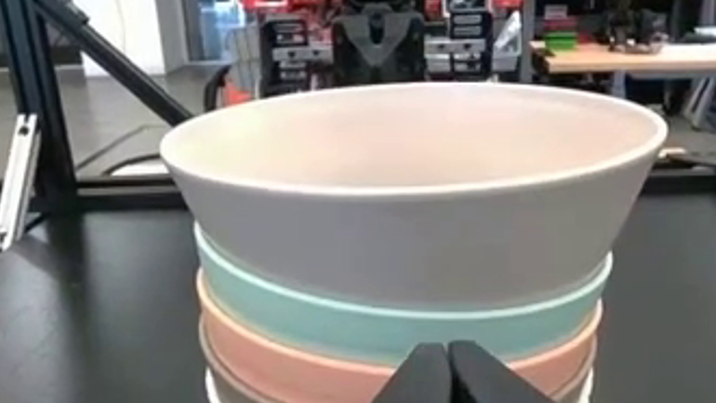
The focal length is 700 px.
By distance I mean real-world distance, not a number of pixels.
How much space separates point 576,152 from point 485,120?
0.049m

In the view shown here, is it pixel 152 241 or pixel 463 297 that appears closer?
pixel 463 297

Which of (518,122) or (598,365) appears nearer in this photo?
(518,122)

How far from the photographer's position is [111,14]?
16.885ft

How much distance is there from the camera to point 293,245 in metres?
0.194

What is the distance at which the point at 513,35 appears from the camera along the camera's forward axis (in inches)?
91.78

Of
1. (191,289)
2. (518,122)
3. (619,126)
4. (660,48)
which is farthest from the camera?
(660,48)

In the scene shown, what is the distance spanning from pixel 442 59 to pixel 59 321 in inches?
14.21

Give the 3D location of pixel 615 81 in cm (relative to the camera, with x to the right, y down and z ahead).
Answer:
(90.3, -41.8, 244.9)

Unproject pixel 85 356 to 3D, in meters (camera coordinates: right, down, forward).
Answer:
(-0.185, 0.105, 0.471)

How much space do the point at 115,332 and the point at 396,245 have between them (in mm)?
376

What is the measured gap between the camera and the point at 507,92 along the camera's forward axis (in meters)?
0.306

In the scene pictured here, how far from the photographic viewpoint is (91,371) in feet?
1.485

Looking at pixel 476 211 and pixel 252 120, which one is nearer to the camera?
pixel 476 211

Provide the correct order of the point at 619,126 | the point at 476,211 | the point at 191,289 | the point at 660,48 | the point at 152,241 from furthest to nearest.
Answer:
the point at 660,48 > the point at 152,241 > the point at 191,289 > the point at 619,126 > the point at 476,211

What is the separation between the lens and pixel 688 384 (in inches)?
16.05

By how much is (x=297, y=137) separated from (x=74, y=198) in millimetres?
549

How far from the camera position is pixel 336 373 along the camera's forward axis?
20.5 cm

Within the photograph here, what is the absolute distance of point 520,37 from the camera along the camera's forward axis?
2.337 m

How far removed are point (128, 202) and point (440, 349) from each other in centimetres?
72.5

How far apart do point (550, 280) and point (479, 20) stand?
40.8 cm

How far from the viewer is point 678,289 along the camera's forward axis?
52.6 centimetres

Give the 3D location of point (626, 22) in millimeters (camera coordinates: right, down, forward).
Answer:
(972, -642, 2538)
